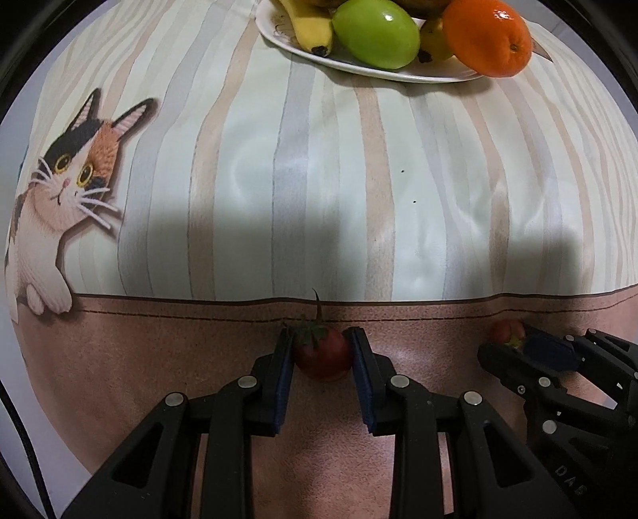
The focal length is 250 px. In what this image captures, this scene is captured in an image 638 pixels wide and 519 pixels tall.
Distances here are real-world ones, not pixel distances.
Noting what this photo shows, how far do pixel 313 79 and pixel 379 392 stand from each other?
166 millimetres

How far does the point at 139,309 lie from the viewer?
0.102 metres

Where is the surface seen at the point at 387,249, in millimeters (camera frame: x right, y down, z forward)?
(30, -10, 108)

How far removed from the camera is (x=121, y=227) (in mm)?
98

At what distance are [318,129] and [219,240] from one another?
75 mm

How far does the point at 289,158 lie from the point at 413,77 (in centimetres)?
9.9

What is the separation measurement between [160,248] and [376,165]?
0.375ft

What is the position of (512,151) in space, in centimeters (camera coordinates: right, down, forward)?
(12.1, -7.5, 10.4)

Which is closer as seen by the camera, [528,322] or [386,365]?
[386,365]

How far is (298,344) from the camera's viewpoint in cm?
10.1

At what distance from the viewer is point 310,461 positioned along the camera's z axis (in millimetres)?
103

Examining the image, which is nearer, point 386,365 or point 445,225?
point 386,365

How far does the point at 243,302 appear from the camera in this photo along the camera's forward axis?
0.109 meters

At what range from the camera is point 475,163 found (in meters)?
0.111

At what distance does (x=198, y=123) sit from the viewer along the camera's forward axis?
104mm

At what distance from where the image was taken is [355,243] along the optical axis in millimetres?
107

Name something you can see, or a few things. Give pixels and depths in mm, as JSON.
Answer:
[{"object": "cherry tomato", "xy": [323, 353], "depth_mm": 97}]
